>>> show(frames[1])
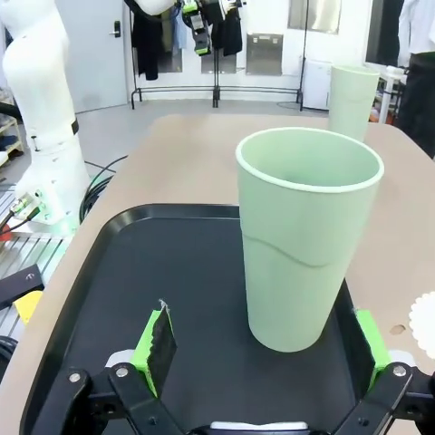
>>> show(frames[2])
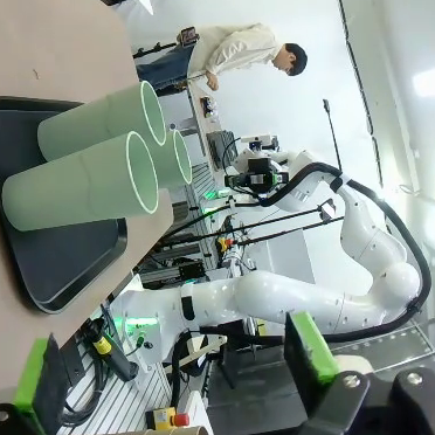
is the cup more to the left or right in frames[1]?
right
